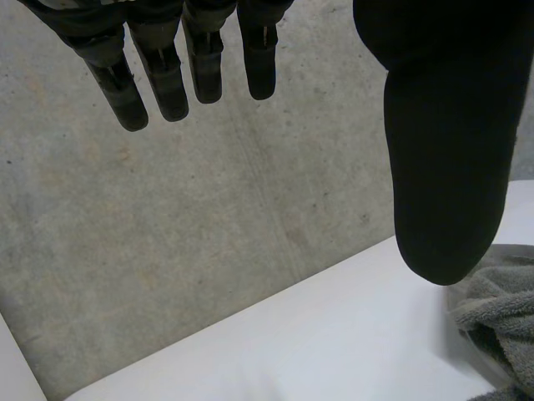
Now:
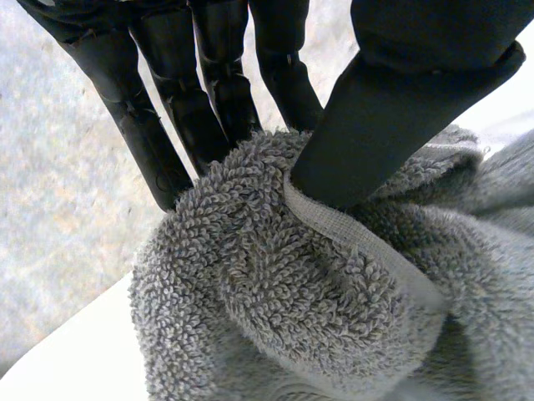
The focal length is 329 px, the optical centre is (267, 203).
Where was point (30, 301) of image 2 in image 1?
[97, 342]
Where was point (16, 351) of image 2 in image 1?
[70, 385]
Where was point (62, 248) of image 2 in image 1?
[137, 303]
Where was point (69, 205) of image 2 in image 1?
[154, 266]
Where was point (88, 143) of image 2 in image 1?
[184, 218]
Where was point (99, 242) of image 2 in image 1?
[167, 304]
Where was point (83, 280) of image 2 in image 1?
[144, 335]
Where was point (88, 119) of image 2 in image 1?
[189, 199]
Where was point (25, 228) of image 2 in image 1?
[114, 278]
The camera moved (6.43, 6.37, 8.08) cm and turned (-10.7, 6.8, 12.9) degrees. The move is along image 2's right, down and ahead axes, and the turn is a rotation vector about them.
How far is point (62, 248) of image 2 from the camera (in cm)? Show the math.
Same point in image 1: (137, 303)
Lens distortion: small
With the camera's turn undone = (137, 303) rotated by (10.7, -6.8, -12.9) degrees = (117, 273)
Disparity in x = 117 − 62 = 55 px
Pixels from centre = 117 − 267 = -150 px
Depth = (focal length × move right − pixels from centre × move ahead) ÷ disparity = (329 × 6.43 − (-150) × 8.08) ÷ 55 = (2115.47 − (-1212)) ÷ 55 = 3327.47 ÷ 55 = 60.5 cm
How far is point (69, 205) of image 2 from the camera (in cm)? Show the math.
Same point in image 1: (154, 266)
Lens distortion: small
With the camera's turn undone = (154, 266) rotated by (10.7, -6.8, -12.9) degrees = (123, 234)
Disparity in x = 123 − 69 = 54 px
Pixels from centre = 123 − 267 = -144 px
Depth = (focal length × move right − pixels from centre × move ahead) ÷ disparity = (329 × 6.43 − (-144) × 8.08) ÷ 54 = (2115.47 − (-1163.52)) ÷ 54 = 3278.99 ÷ 54 = 60.7 cm
